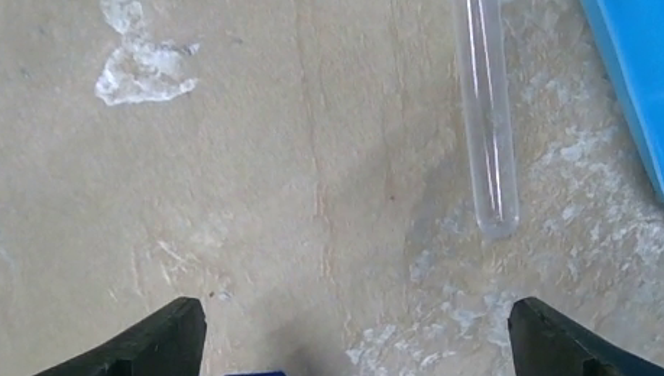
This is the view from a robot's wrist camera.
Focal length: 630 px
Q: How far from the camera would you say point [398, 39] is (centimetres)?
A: I'd estimate 18 cm.
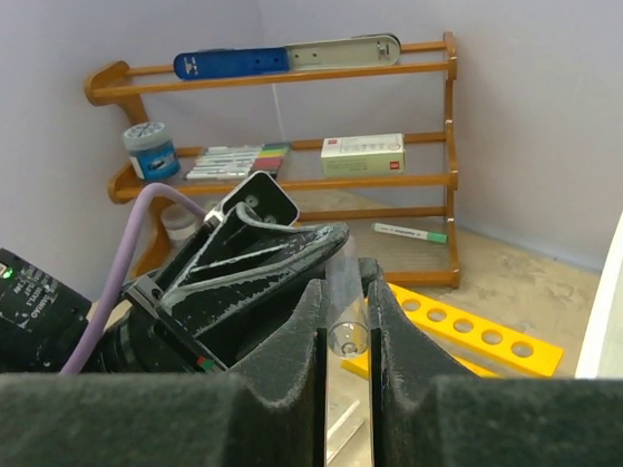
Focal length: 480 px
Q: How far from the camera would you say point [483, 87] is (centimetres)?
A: I'd estimate 65 cm.
